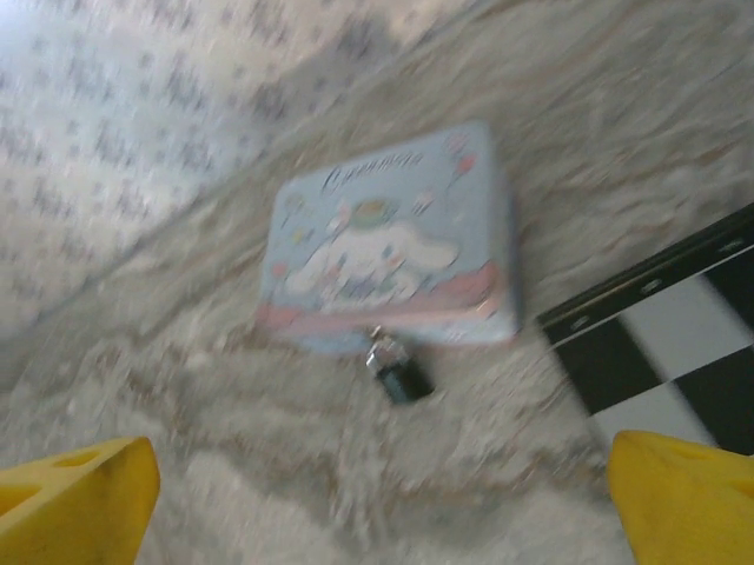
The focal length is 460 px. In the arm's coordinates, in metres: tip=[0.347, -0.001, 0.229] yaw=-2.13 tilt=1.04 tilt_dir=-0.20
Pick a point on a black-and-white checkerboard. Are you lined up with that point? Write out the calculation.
Black-and-white checkerboard: pixel (689, 336)
Where the gripper would land if lowered vertically: (579, 500)
Error right in the image ≈ 0.072 m
Error up in the image ≈ 0.068 m
Image right, in the arm's axes = (cos(yaw), sin(yaw)) = (cos(-2.13), sin(-2.13)) = (-0.531, -0.848)
Image up, in the arm's axes = (-sin(yaw), cos(yaw)) = (0.848, -0.531)
Move = error right * image right + error up * image up = 0.072 * (-0.531, -0.848) + 0.068 * (0.848, -0.531) = (0.019, -0.097) m
Goal = tip + move = (0.347, -0.001) + (0.019, -0.097) = (0.366, -0.098) m
Length of the move = sqrt(0.019^2 + (-0.097)^2) = 0.099 m
Lined up (within 0.02 m)? 0.099 >= 0.02, so no
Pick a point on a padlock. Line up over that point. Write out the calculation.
Padlock: pixel (398, 370)
Where the gripper would land if lowered vertically: (579, 500)
Error right in the image ≈ -0.094 m
Error up in the image ≈ 0.084 m
Image right, in the arm's axes = (cos(yaw), sin(yaw)) = (cos(-2.13), sin(-2.13)) = (-0.531, -0.848)
Image up, in the arm's axes = (-sin(yaw), cos(yaw)) = (0.848, -0.531)
Move = error right * image right + error up * image up = -0.094 * (-0.531, -0.848) + 0.084 * (0.848, -0.531) = (0.121, 0.035) m
Goal = tip + move = (0.347, -0.001) + (0.121, 0.035) = (0.468, 0.034) m
Length of the move = sqrt(0.121^2 + 0.035^2) = 0.126 m
Lined up already (within 0.02 m)? 0.126 >= 0.02, so no
